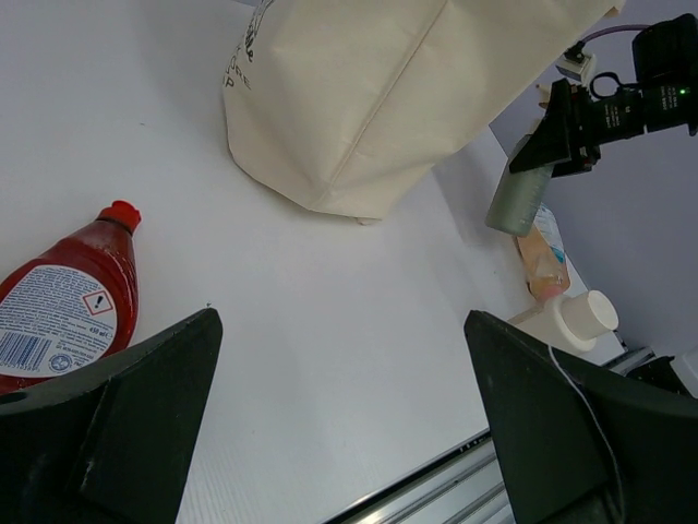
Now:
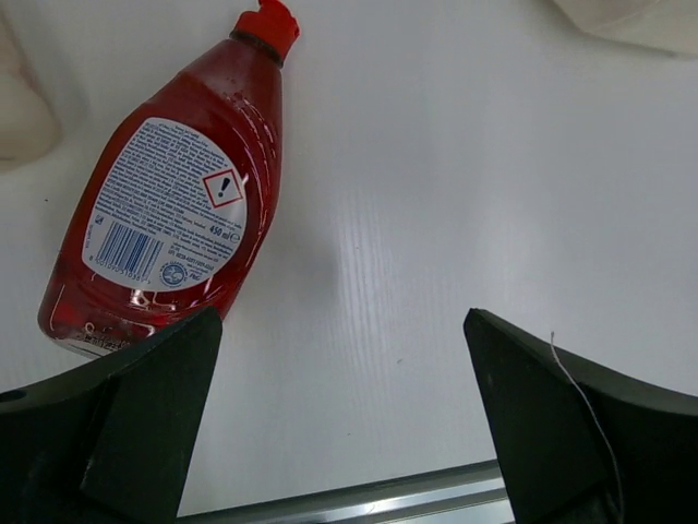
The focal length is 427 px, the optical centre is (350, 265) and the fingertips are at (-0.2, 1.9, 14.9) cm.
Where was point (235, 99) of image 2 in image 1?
[105, 248]
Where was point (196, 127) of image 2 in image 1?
[76, 267]
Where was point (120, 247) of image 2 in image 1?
[13, 348]
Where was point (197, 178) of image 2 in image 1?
[78, 297]
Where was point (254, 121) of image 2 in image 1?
[119, 261]
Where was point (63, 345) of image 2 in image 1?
out of view
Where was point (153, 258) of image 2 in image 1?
[42, 352]
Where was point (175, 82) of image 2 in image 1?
[57, 244]
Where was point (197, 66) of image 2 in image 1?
[76, 233]
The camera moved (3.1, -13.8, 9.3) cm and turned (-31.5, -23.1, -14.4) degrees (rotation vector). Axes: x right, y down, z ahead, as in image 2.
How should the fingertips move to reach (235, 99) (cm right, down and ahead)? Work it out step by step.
Match in image 1: (105, 248)
Lens distortion: small
Corrected for the turn = (105, 248) rotated by (31.5, 23.1, 14.4) degrees = (317, -47)
Parallax in y = -47 - 99 = -146 px
Pixels from centre = -47 - 265 = -312 px
Depth = (focal length · move down - pixels from centre · move ahead) / parallax = (427 · (-13.8) - (-312) · 9.3) / (-146) = (-5892.6 - (-2901.6)) / (-146) = -2991 / (-146) = 20.5 cm
Right of the camera = (x - centre x) · depth / focal length = (235 - 350) · 20.5 / 427 = -5.5 cm
Down from the camera = (y - centre y) · depth / focal length = (99 - 265) · 20.5 / 427 = -8.0 cm
Offset = (right, down, depth) - fingertips = (-5.5, -8.0, 20.5) - (-0.2, 1.9, 14.9) = (-5.3, -9.9, 5.6) cm
Is that point where the fingertips would close? no
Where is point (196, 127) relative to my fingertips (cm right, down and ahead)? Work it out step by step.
Match in image 1: (76, 267)
Lens distortion: small
Corrected for the turn = (76, 267) rotated by (31.5, 23.1, 14.4) degrees = (289, -27)
Parallax in y = -27 - 127 = -154 px
Pixels from centre = -27 - 265 = -292 px
Depth = (focal length · move down - pixels from centre · move ahead) / parallax = (427 · (-13.8) - (-292) · 9.3) / (-154) = (-5892.6 - (-2715.6)) / (-154) = -3177 / (-154) = 20.6 cm
Right of the camera = (x - centre x) · depth / focal length = (196 - 350) · 20.6 / 427 = -7.4 cm
Down from the camera = (y - centre y) · depth / focal length = (127 - 265) · 20.6 / 427 = -6.7 cm
Offset = (right, down, depth) - fingertips = (-7.4, -6.7, 20.6) - (-0.2, 1.9, 14.9) = (-7.2, -8.6, 5.7) cm
Is that point where the fingertips would close? no
